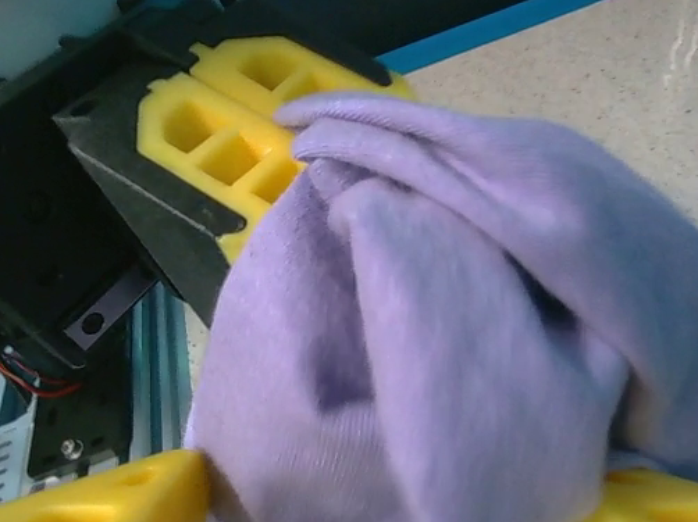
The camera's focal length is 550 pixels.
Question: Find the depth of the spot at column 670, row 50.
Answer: 51.4 centimetres

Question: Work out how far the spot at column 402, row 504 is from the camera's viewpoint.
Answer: 6.8 centimetres

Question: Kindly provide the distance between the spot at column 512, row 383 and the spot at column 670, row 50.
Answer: 57.7 centimetres

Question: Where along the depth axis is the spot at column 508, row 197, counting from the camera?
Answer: 7.0 centimetres

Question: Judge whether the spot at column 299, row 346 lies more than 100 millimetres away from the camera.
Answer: No

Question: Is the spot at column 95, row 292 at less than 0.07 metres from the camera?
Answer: No

